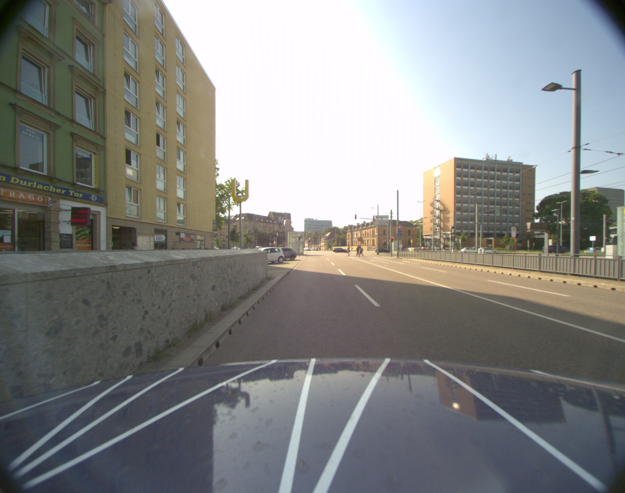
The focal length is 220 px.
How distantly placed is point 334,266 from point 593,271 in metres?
12.9

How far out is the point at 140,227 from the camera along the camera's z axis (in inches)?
658

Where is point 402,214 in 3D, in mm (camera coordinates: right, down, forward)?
(11844, -4648, 29414)

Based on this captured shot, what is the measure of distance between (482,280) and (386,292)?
6.39m

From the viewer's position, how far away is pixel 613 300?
659 centimetres

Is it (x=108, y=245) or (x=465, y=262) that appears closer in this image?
(x=108, y=245)

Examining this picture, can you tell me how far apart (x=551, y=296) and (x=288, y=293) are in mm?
8656

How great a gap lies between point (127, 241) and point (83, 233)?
3.75 meters

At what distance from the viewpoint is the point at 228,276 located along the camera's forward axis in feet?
17.6

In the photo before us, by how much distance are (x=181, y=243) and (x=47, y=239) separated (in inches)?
429

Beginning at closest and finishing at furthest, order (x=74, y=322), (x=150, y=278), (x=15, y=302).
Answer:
1. (x=15, y=302)
2. (x=74, y=322)
3. (x=150, y=278)

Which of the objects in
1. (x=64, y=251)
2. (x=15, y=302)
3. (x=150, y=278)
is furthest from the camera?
(x=64, y=251)

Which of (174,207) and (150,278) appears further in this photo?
(174,207)

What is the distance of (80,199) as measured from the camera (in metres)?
12.4

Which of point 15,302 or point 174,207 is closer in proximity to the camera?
point 15,302

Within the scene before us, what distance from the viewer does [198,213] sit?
2504 cm

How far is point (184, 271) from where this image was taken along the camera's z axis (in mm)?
3533

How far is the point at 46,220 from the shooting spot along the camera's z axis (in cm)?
1102

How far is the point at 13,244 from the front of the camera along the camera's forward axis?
9906 mm

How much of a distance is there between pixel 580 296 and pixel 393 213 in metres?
26.4

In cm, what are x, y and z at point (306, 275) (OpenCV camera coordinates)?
(-42, 151, 1233)

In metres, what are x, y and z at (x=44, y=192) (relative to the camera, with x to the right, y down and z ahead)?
(-13.14, -2.75, 10.72)

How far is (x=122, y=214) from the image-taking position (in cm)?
1504
